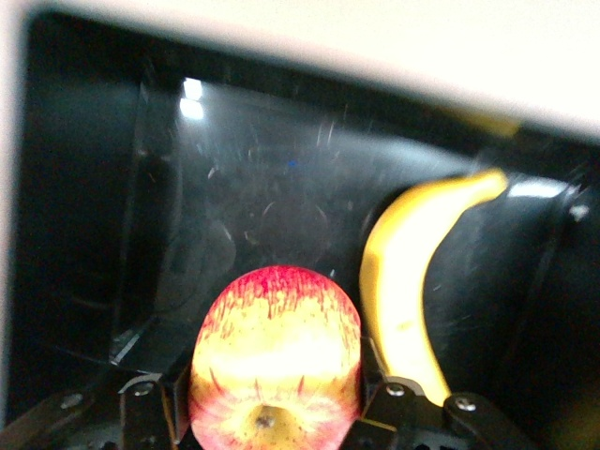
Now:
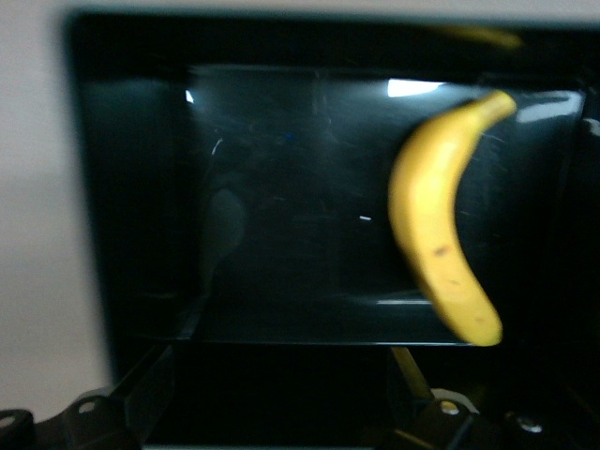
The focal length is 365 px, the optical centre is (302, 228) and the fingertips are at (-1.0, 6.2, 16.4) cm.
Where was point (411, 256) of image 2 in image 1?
[371, 326]
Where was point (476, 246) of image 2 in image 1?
[442, 325]
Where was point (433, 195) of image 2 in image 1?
[404, 265]
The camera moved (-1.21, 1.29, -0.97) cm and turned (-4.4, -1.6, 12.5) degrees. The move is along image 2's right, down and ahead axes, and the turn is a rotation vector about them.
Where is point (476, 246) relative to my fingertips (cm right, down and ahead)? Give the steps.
Same point in image 1: (442, 325)
Lens distortion: small
Without the rotation = (442, 325) rotated by (4.4, 1.6, -12.5) degrees = (466, 263)
Disparity in y = 263 - 246 = 17 px
Pixels from centre = 263 - 228 = 35 px
Depth = (focal length * move down - pixels from centre * move ahead) / disparity = (365 * 1.29 - 35 * (-0.97)) / 17 = (470.85 - (-33.95)) / 17 = 504.8 / 17 = 29.7 cm
Right of the camera: about 14.3 cm
Down from the camera: about 1.4 cm
From the fingertips = (right, down, depth) - fingertips = (14.3, 1.4, 29.7) - (-1.0, 6.2, 16.4) = (15.3, -4.8, 13.3) cm
Between the fingers? no
